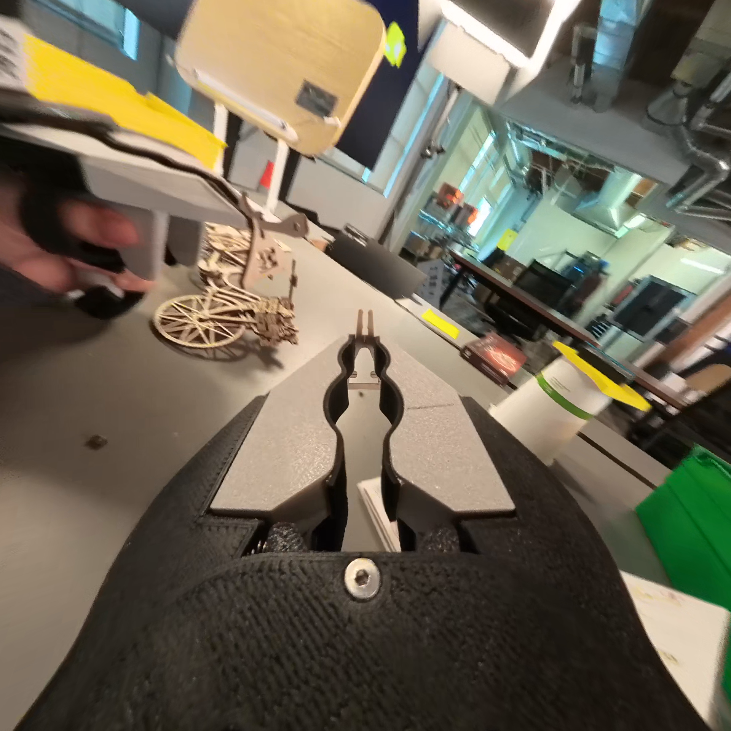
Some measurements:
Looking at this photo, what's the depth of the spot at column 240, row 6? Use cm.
52.3 centimeters
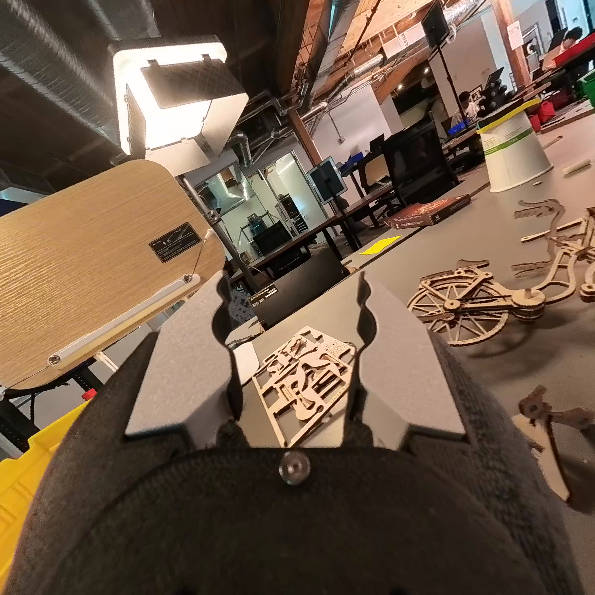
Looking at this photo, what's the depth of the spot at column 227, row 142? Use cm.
452.0 centimeters
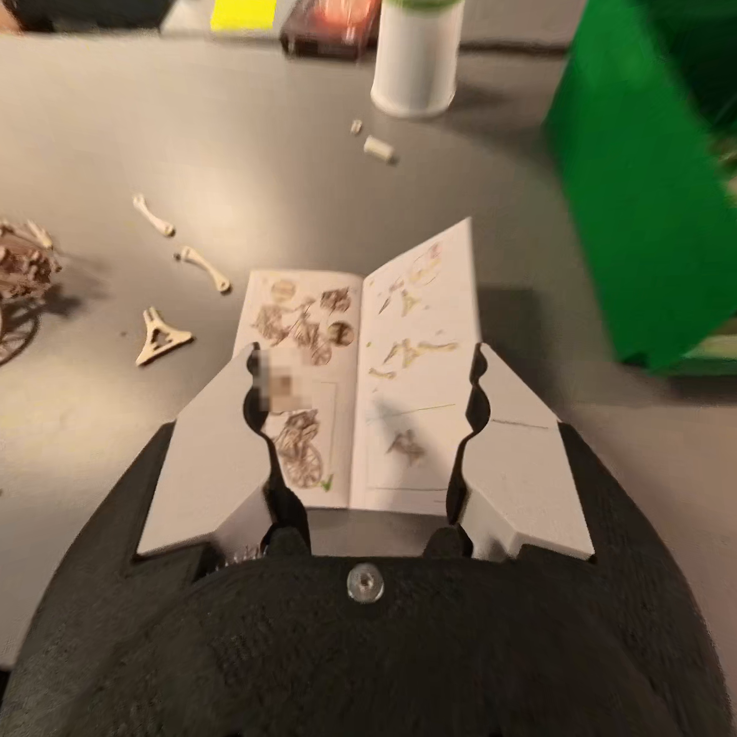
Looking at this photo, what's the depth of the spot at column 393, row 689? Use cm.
4.0 centimeters
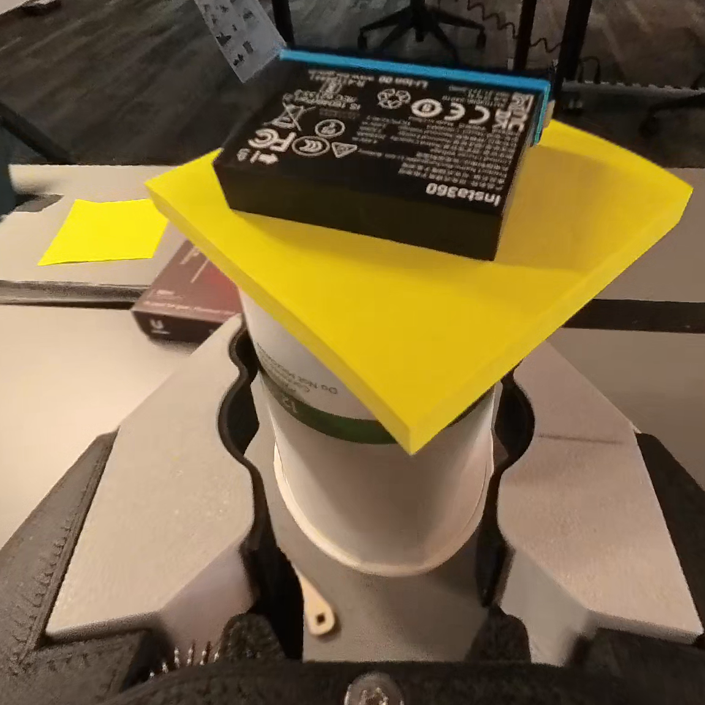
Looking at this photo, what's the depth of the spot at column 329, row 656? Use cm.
16.9 centimeters
